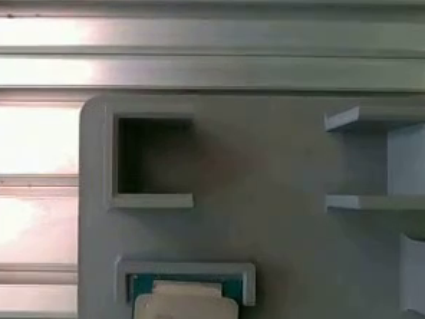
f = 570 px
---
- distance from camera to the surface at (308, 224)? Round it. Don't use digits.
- Twenty-five centimetres
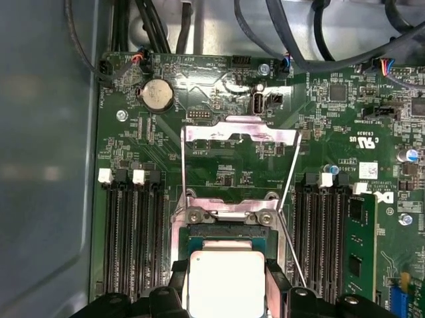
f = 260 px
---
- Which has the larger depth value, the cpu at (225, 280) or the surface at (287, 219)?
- The surface at (287, 219)
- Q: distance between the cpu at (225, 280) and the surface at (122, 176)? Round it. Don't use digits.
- Nine centimetres
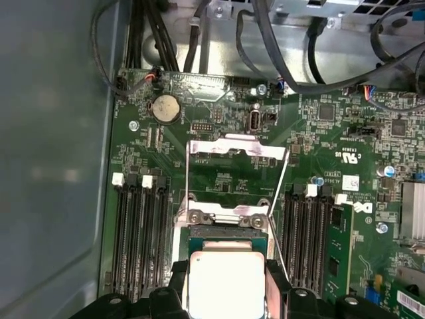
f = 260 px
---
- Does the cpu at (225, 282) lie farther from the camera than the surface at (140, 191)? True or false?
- False
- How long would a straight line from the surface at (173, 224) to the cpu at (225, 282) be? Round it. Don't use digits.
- Six centimetres
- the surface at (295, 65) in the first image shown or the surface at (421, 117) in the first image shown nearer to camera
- The surface at (421, 117) in the first image shown
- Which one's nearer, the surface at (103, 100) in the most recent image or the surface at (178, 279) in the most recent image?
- The surface at (178, 279) in the most recent image
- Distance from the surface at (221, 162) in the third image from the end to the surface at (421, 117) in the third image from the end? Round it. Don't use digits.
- Eight centimetres
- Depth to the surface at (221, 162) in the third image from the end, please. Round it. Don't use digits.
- Twenty-five centimetres
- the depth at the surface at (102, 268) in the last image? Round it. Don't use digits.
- Nineteen centimetres
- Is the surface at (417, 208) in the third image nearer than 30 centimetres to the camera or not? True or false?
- True
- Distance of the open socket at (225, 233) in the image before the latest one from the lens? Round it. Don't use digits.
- Sixteen centimetres
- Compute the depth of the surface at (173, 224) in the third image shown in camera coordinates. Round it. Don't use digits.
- Twenty centimetres
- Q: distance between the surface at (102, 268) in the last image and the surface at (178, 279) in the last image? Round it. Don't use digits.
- Nine centimetres
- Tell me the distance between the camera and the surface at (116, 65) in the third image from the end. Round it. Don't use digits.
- Twenty-five centimetres
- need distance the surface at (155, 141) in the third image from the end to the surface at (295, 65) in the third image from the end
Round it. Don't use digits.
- Seven centimetres
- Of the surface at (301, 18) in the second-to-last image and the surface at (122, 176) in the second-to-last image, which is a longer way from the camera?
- The surface at (301, 18) in the second-to-last image
